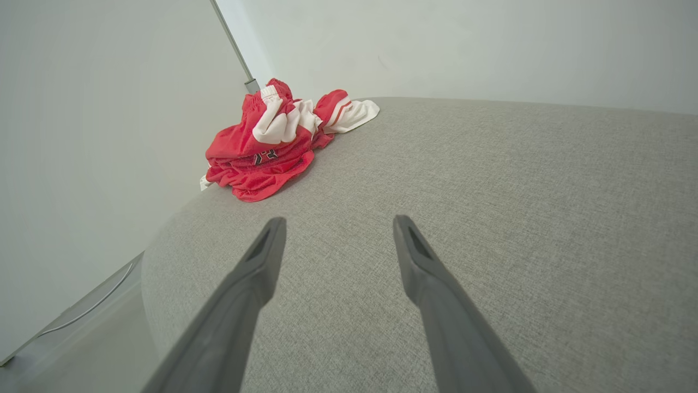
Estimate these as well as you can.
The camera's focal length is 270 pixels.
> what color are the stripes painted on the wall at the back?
there aren't any stripes, the wall at the back is plain and pale.
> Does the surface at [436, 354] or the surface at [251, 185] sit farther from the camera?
The surface at [251, 185].
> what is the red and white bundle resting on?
it's resting on the grey, fabric-like surface.
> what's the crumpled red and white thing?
it looks like a bunched-up piece of clothing.
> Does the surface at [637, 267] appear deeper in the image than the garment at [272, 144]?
No.
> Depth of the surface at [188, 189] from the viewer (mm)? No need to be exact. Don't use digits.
Nine hundred thirty millimetres.
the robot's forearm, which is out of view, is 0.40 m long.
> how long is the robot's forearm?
0.40 m
